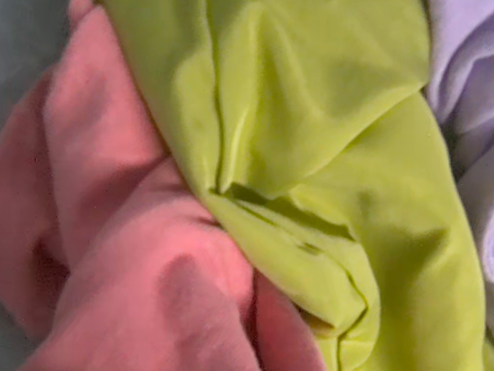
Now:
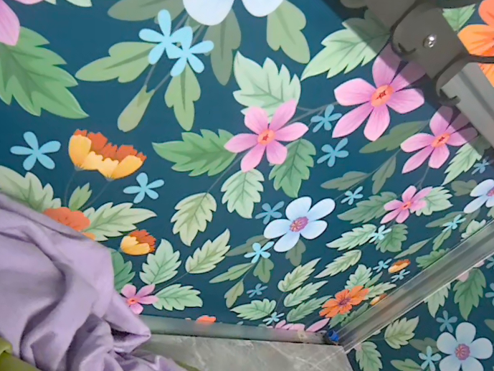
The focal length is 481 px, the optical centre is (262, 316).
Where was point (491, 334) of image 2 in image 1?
out of view
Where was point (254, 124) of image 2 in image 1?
out of view
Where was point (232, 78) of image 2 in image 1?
out of view
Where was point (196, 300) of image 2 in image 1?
out of view
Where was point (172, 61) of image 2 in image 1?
out of view
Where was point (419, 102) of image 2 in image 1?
out of view
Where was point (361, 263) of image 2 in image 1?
out of view
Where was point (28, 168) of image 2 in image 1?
out of view
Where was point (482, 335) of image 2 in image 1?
out of view
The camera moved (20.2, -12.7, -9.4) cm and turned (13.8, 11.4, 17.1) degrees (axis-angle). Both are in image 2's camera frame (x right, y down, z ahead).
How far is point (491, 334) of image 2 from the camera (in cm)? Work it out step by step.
Match in image 1: out of view, so can't triangulate
Depth ≈ 76.0 cm
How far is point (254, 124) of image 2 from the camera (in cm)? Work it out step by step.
Match in image 1: out of view, so can't triangulate
Depth ≈ 41.2 cm
